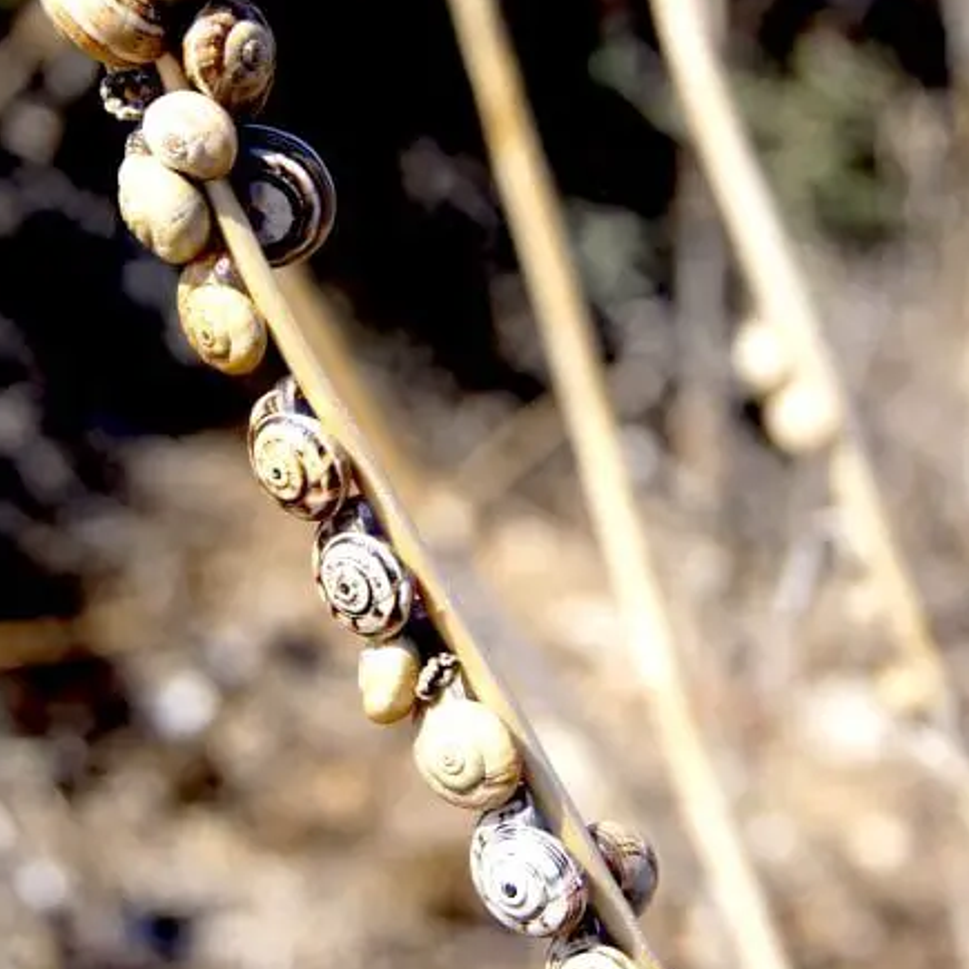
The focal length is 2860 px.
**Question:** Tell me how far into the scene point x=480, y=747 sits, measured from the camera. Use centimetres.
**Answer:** Roughly 27.1 centimetres.

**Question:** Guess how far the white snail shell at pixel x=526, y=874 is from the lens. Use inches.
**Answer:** About 10.8 inches from the camera.

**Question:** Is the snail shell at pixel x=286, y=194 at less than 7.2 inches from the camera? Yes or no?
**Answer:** No

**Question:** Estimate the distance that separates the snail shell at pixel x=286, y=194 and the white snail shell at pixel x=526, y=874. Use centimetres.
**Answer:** About 6.9 centimetres.

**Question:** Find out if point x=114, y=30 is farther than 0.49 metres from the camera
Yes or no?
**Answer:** No

